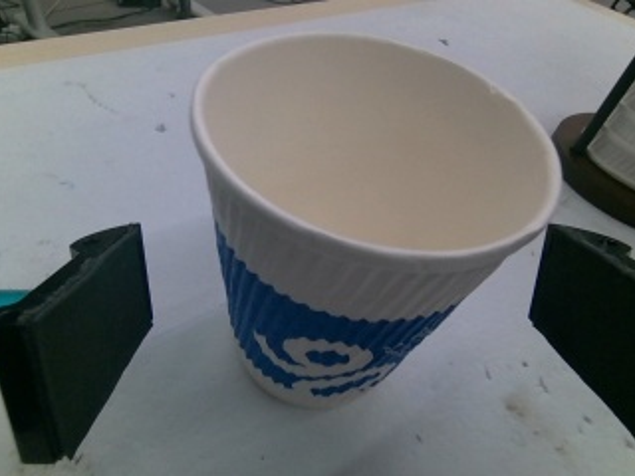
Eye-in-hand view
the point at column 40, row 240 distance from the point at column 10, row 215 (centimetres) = 2.2
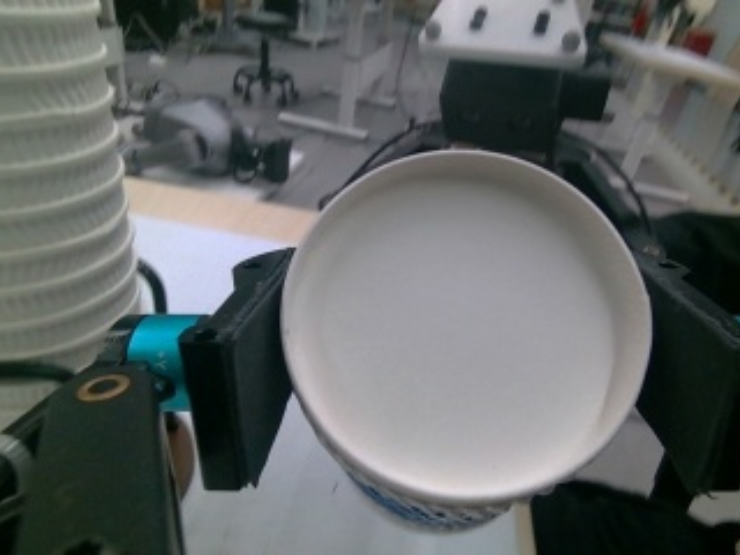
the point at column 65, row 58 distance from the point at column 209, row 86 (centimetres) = 310.8
